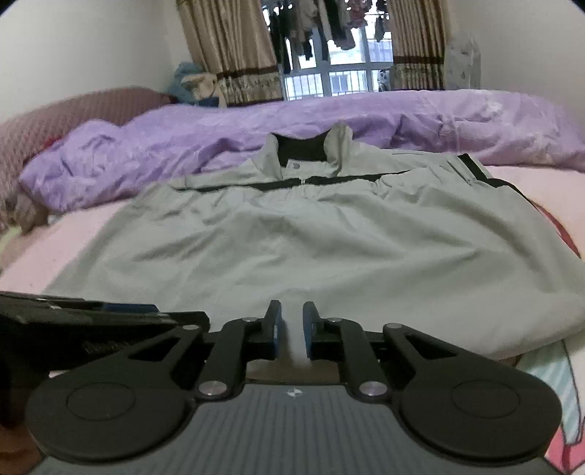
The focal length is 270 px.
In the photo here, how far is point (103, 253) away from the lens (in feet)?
0.821

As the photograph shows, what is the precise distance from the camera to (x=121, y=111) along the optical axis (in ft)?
4.416

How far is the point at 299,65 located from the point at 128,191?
3.243 m

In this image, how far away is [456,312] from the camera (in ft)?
0.437

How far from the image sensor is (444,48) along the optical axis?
1603mm

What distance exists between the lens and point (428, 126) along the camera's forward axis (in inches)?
16.45

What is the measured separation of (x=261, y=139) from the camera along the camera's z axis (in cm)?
52.1

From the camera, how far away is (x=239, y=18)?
67.33 inches

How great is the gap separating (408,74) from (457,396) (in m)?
2.485

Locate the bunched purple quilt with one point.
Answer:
[183,146]

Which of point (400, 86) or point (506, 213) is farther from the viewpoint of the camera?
point (400, 86)

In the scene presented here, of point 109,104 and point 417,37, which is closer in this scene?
point 109,104

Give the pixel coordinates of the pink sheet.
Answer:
(55,256)

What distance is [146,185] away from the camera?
53.1 centimetres

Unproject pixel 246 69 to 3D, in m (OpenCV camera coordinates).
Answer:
(-0.397, -1.469, 1.933)

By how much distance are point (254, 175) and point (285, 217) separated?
8.74 inches

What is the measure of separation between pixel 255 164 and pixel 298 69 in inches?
129.29

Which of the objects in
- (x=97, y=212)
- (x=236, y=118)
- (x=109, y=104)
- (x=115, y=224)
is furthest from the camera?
(x=109, y=104)

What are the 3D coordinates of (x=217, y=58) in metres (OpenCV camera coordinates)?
(-0.659, -1.606, 1.895)
